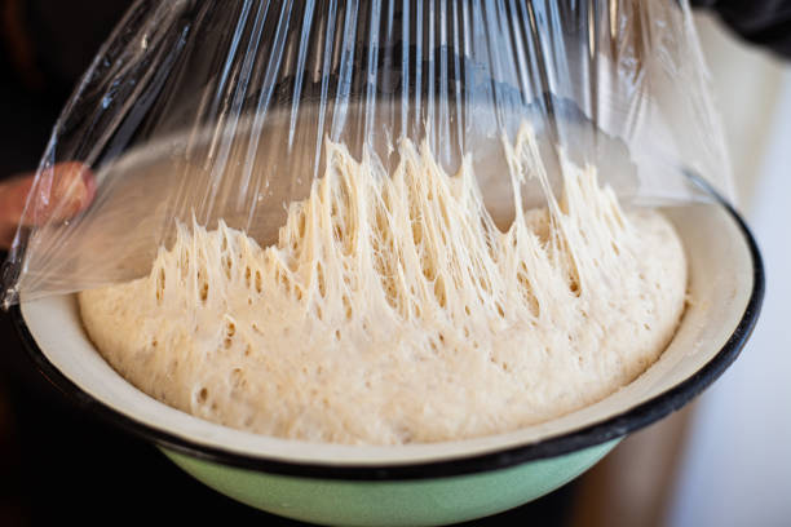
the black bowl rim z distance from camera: 15.9in
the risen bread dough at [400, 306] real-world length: 10.3in
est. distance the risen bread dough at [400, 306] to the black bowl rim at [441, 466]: 3.8in
